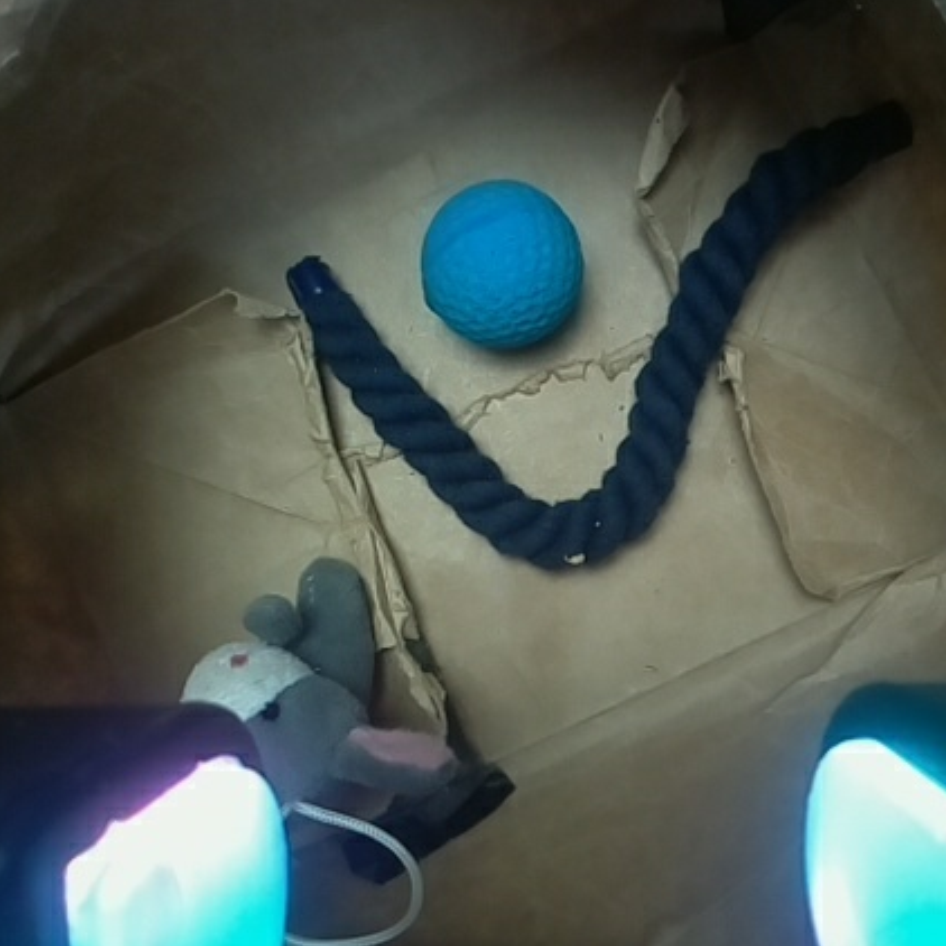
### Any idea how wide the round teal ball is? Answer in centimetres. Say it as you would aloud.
Four centimetres

